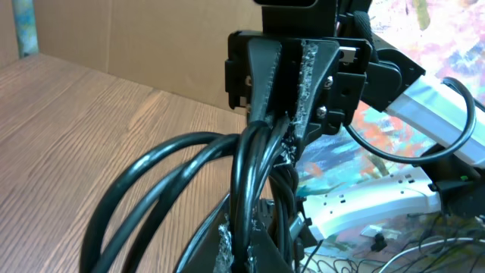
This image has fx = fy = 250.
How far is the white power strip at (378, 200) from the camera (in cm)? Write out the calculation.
Real span ≈ 18.4 cm
Endpoints: (308, 217), (429, 188)
Apparent span = √((429 - 308)² + (217 - 188)²) = 124 px
Depth = focal length × real span / apparent span = 250 × 18.4 / 124 = 37.1 cm
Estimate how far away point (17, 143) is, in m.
0.52
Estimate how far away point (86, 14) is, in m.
0.73
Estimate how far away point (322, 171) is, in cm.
117.3
